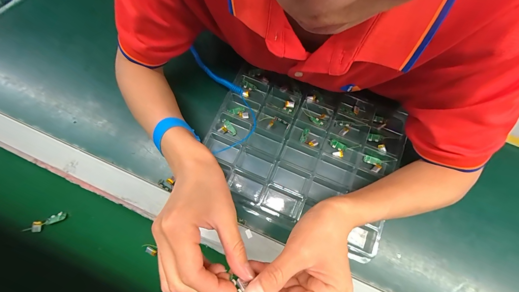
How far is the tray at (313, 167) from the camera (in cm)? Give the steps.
Edge pixels: (213, 119), (397, 167)
Physical size: about 30.7 cm
Apparent size = sqrt((397 - 213)^2 + (167 - 119)^2) = 190 px
Focal length: about 230 px
Distance = focal length * physical size / apparent size = 230 * 30.7 / 190 = 37.2 cm
